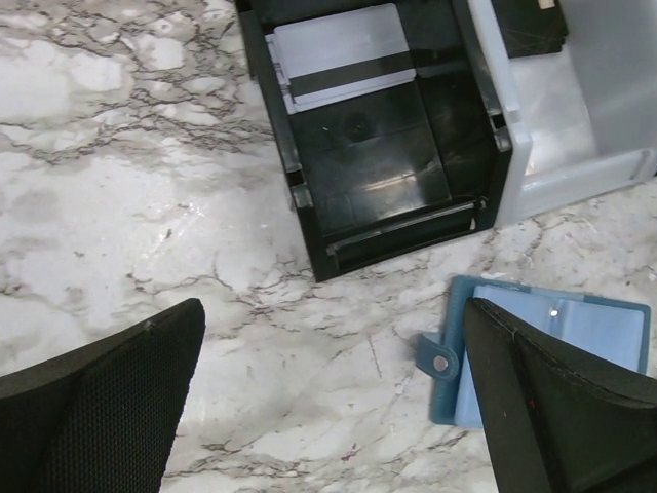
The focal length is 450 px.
Please give distance of the spot at pixel (42, 275) from the spot at pixel (569, 429). Answer in meters. About 0.304 m
What depth would a depth sensor at the camera report for the spot at pixel (569, 429) in meters? About 0.077 m
i need the depth for the spot at pixel (359, 203)
Answer in meters. About 0.301 m
the depth at the spot at pixel (77, 234) in meters? About 0.287 m
Roughly how far is the spot at pixel (359, 203) from the spot at pixel (188, 143) in the actual scene in meters? About 0.119 m
the depth at the spot at pixel (188, 143) in meters? About 0.295 m
